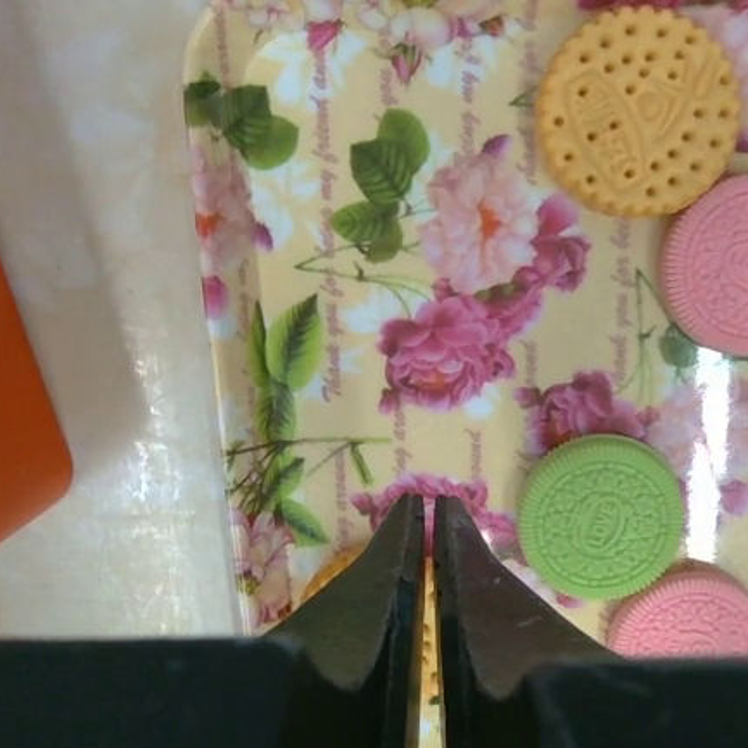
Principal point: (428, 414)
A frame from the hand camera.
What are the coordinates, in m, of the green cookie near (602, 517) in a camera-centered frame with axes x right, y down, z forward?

(0.046, 0.027, 0.197)

